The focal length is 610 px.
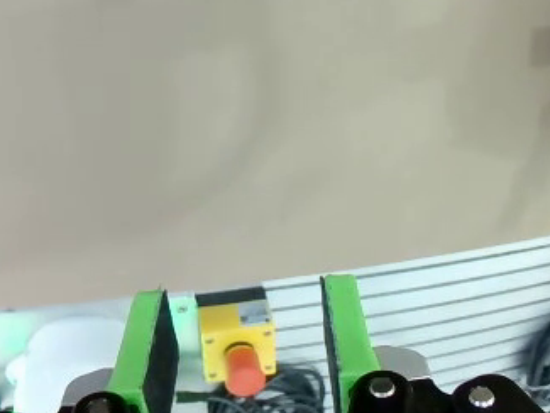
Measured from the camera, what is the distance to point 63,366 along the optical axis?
0.58m

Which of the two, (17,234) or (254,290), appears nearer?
(17,234)

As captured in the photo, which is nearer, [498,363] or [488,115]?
[488,115]

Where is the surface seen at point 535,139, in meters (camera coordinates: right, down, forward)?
(0.202, -0.048, 0.445)

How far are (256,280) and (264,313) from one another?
0.528 ft

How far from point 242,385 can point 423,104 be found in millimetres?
320

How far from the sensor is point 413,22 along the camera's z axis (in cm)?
37.7

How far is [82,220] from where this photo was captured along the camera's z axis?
40.3 cm

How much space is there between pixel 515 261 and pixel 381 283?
6.94 inches

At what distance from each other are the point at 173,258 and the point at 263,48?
16.3cm

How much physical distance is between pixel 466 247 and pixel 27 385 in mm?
442

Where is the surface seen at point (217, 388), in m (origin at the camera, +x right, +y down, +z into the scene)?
(-0.064, 0.208, 0.679)

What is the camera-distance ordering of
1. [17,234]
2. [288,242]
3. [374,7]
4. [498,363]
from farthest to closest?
[498,363]
[288,242]
[17,234]
[374,7]

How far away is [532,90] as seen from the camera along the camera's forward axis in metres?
0.42

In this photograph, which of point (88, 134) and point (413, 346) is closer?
point (88, 134)

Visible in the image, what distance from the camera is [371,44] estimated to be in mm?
379

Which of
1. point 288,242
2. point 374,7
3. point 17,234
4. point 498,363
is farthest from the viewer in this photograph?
point 498,363

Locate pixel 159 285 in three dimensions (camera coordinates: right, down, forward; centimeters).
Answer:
(-8.4, 5.9, 44.4)

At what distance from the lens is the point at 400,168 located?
0.43 m

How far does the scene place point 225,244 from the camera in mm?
436

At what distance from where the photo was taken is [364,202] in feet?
1.45

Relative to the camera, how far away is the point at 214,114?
383 mm

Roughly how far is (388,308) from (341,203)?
301 mm
